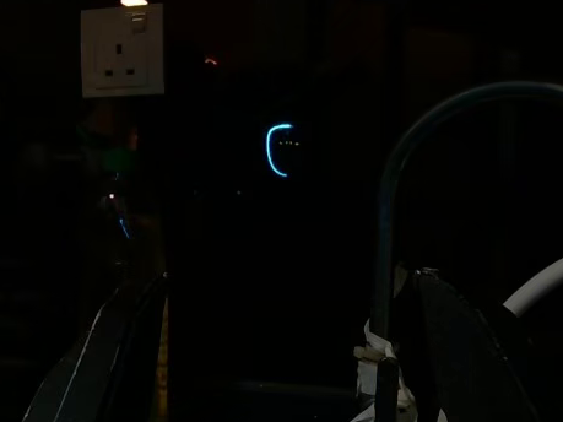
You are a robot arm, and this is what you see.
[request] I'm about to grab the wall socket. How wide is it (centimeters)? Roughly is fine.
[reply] 8 cm
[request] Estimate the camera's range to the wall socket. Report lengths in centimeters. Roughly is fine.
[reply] 45 cm
